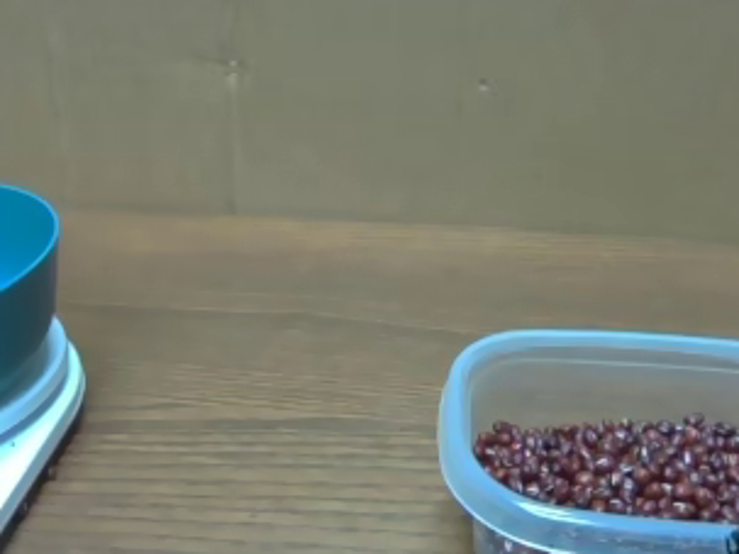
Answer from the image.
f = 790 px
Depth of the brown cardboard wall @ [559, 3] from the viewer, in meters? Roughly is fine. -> The camera is 0.55 m from the brown cardboard wall @ [559, 3].
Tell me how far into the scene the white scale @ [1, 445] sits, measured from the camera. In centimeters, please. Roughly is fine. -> Looks like 35 cm.
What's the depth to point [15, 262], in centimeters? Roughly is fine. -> That's 41 cm.
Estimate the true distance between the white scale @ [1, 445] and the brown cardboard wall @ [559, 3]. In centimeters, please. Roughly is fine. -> It comes to 45 cm.
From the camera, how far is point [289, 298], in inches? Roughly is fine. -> Depth: 21 in.
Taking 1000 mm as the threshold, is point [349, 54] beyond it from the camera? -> No.
